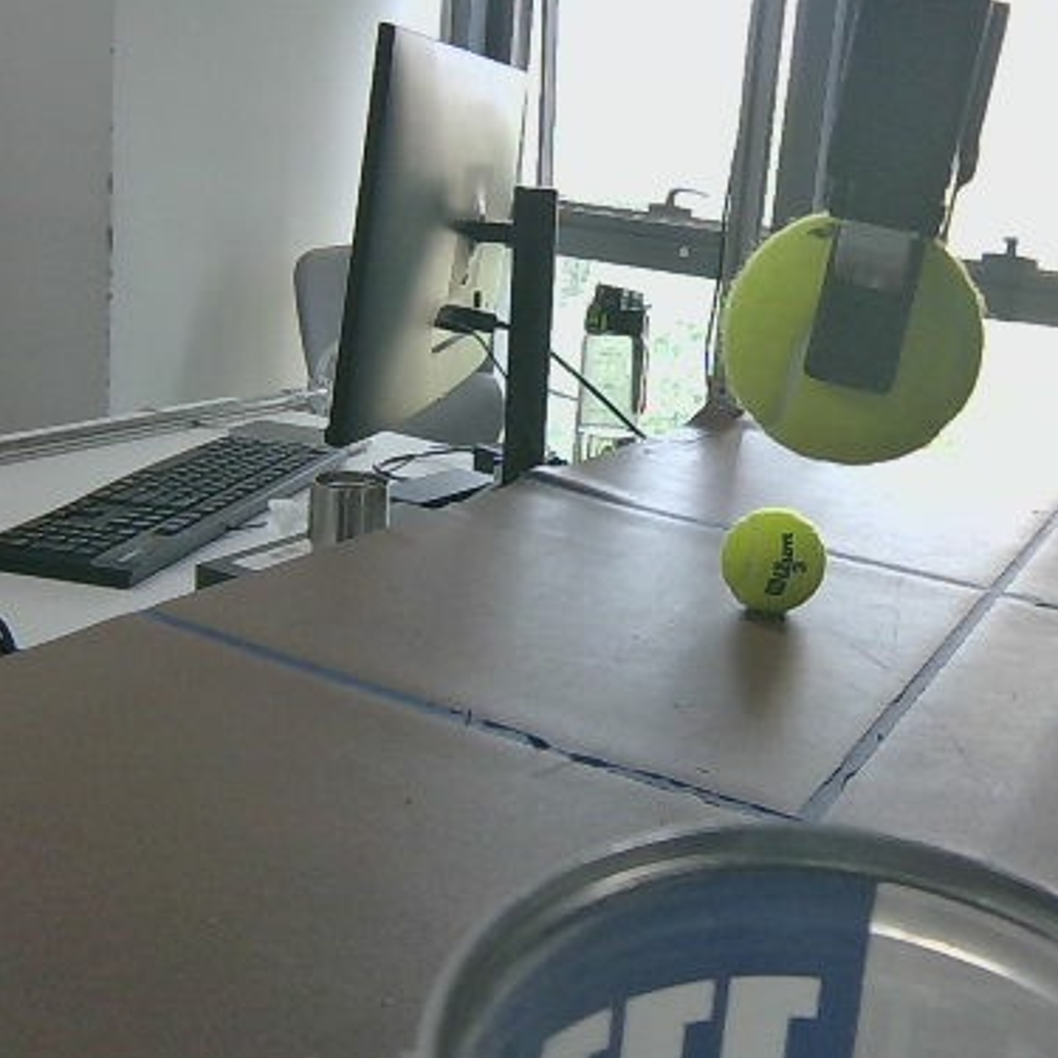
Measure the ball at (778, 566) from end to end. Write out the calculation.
True size ≈ 6.6 cm
Edge pixels: (745, 516), (802, 603)
Size in the image = √((802 - 745)² + (603 - 516)²) = 104 px
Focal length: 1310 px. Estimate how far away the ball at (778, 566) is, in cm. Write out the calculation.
Depth = focal length · true size / size in the image = 1310 · 6.6 / 104 = 83.1 cm
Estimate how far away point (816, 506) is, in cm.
112.5
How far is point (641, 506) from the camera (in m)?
1.07
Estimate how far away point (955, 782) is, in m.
0.64
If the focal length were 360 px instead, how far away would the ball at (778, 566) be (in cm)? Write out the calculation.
Depth = focal length · true size / size in the image = 360 · 6.6 / 104 = 22.8 cm
